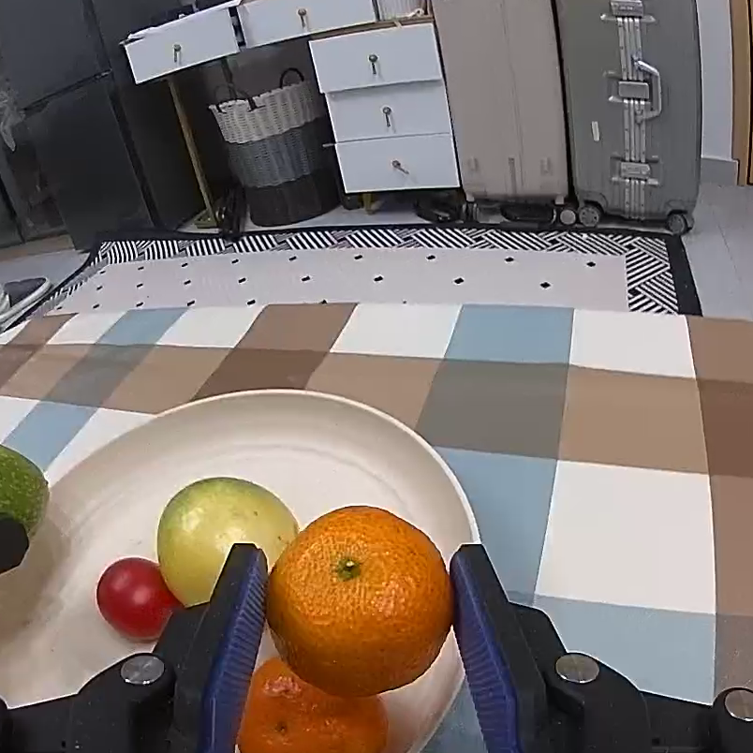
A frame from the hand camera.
Estimate depth: the cream plate seen at x=40, y=637. [meters] Reply in plain English. Its depth is about 0.195 m.
Judging by the image, how wide do you think the orange seen at x=358, y=590 is? [meters] Reply in plain English. Something like 0.036 m.
How far back from the lens is the orange seen at x=358, y=590? [meters] Reply in plain English. About 0.100 m from the camera.
How far away does the cherry tomato sit from the point where this was shot? [meters] Reply in plain English. Its depth is about 0.178 m.
Not the pixel distance, the real one: how far is the cherry tomato seen at x=134, y=598 from the orange seen at x=358, y=590? [meters] Reply in plain English. Just about 0.112 m.
